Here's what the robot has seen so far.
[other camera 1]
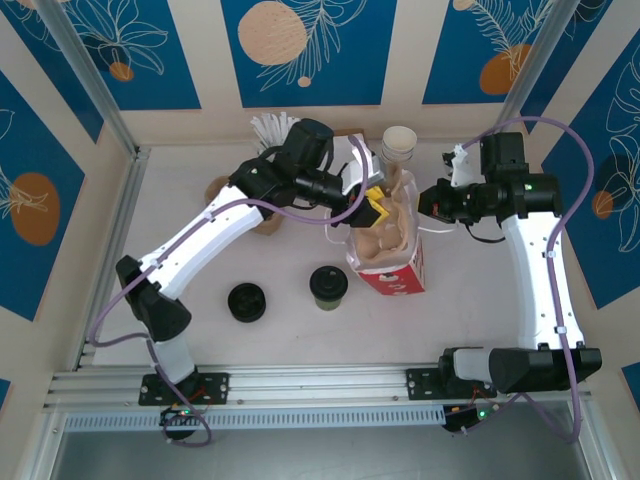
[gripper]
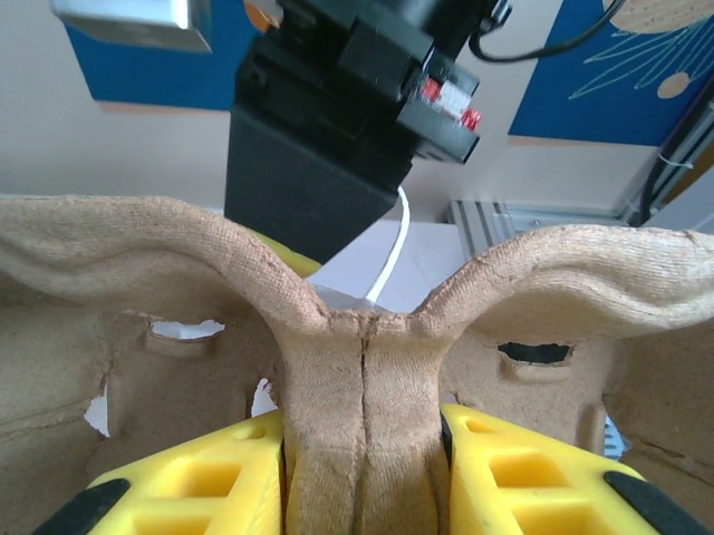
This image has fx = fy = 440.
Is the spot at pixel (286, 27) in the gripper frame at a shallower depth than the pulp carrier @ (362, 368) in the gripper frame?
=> no
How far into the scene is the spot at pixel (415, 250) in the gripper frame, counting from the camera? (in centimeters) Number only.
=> 61.3
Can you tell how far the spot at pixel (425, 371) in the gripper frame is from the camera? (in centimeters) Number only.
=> 7.5
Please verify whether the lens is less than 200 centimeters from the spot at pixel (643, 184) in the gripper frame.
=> yes
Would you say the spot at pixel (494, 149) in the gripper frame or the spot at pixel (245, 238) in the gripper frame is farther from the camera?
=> spot at pixel (494, 149) in the gripper frame
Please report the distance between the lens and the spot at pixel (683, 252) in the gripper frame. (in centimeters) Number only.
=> 7.6
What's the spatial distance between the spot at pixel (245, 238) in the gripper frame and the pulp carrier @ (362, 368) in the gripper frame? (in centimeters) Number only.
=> 3.0
